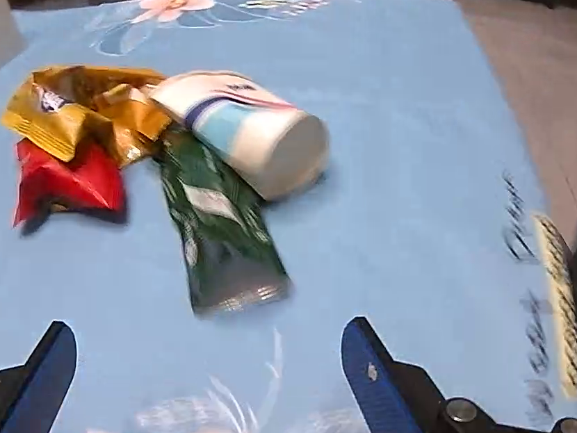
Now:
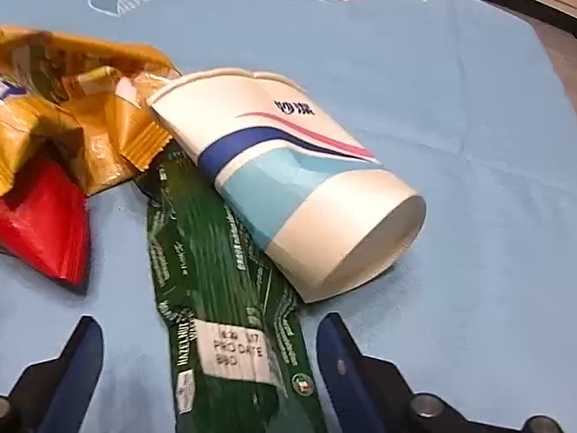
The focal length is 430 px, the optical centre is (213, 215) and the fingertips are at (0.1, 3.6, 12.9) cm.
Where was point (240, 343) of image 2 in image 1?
[216, 212]
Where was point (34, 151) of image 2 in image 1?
[84, 136]
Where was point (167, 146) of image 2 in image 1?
[168, 126]
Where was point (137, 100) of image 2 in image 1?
[145, 99]
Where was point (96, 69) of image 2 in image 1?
[115, 86]
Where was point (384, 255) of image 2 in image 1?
[309, 162]
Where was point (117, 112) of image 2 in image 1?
[133, 109]
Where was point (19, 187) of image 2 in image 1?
[77, 156]
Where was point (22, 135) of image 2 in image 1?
[77, 124]
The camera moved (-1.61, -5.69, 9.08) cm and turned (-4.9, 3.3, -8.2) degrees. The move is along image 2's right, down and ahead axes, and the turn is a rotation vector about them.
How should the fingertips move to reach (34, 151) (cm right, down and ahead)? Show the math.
Match in image 1: (84, 136)
Lens distortion: significant, but it mostly cancels in the depth
Without the rotation = (84, 136) rotated by (4.9, -3.3, 8.2) degrees = (69, 75)
Parallax in y = 75 - 151 = -76 px
Pixels from centre = 75 - 215 = -140 px
Depth = (focal length * move down - pixels from centre * move ahead) / parallax = (430 * (-5.69) - (-140) * 9.08) / (-76) = (-2446.7 - (-1271.2)) / (-76) = -1175.5 / (-76) = 15.5 cm
Right of the camera ~ -7.0 cm
Down from the camera ~ -2.5 cm
Offset = (right, down, depth) - fingertips = (-7.0, -2.5, 15.5) - (0.1, 3.6, 12.9) = (-7.1, -6.1, 2.6) cm
Is that point where the fingertips would close? no
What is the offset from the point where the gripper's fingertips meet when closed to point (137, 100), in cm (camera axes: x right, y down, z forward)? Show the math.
Match in image 1: (145, 99)
Lens distortion: small
Without the rotation = (145, 99) rotated by (4.9, -3.3, 8.2) degrees = (138, 46)
Parallax in y = 46 - 100 = -54 px
Pixels from centre = 46 - 215 = -169 px
Depth = (focal length * move down - pixels from centre * move ahead) / parallax = (430 * (-5.69) - (-169) * 9.08) / (-54) = (-2446.7 - (-1534.52)) / (-54) = -912.18 / (-54) = 16.9 cm
Right of the camera ~ -3.1 cm
Down from the camera ~ -4.7 cm
Offset = (right, down, depth) - fingertips = (-3.1, -4.7, 16.9) - (0.1, 3.6, 12.9) = (-3.2, -8.3, 4.0) cm
Is that point where the fingertips would close? no
